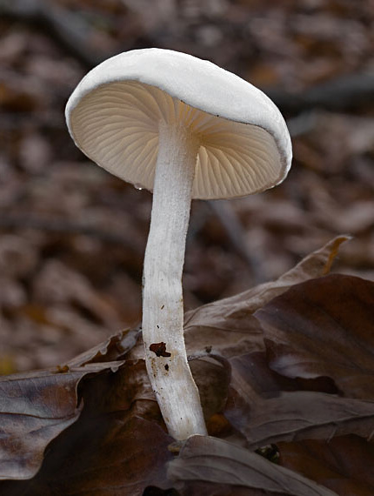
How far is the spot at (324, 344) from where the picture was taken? Roughly 173 millimetres
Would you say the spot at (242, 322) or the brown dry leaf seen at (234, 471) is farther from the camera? The spot at (242, 322)
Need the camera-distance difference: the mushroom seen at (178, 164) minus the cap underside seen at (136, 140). Roughly -36 millimetres
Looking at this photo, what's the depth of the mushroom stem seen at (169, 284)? Roughly 173 millimetres
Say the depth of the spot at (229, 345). Roughly 189 millimetres
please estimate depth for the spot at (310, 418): Roughly 163 millimetres
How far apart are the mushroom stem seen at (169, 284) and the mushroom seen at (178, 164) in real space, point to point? Roughly 24 millimetres
